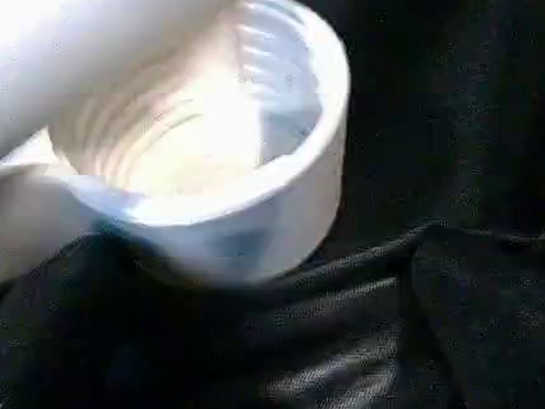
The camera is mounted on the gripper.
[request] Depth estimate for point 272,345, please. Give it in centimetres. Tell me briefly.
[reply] Looking through the camera, point 272,345 is about 11.1 centimetres away.
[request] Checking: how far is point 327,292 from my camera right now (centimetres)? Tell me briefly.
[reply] Along the camera's viewing axis, point 327,292 is 11.4 centimetres out.
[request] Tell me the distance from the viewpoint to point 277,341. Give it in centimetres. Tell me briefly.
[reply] From where the picture was taken, point 277,341 is about 11.1 centimetres away.
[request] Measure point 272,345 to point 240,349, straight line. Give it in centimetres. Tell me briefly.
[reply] Measured in 3D, the distance from point 272,345 to point 240,349 is 0.7 centimetres.
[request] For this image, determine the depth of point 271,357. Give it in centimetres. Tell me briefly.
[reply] The depth of point 271,357 is 11.1 centimetres.
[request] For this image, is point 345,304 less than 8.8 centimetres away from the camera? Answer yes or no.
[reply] no
